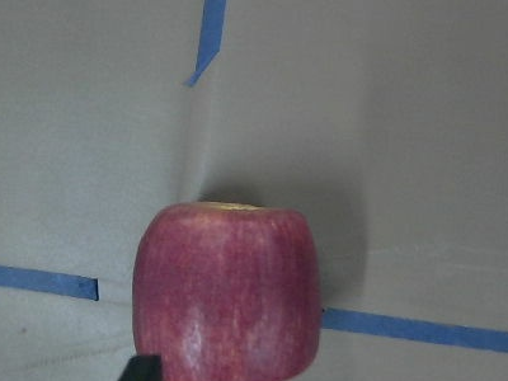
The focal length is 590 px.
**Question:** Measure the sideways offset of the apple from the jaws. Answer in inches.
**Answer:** left by 1.5 inches

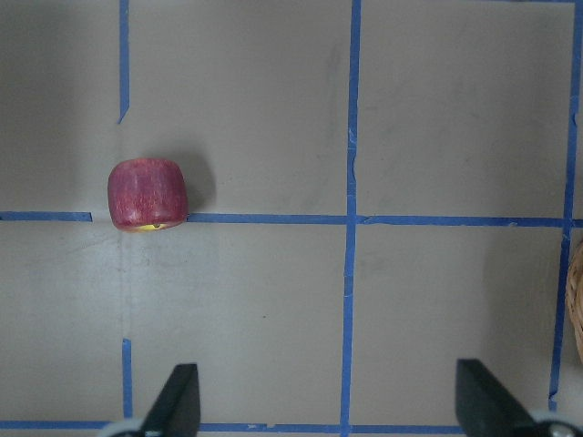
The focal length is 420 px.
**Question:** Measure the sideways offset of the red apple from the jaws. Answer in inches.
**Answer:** left by 6.0 inches

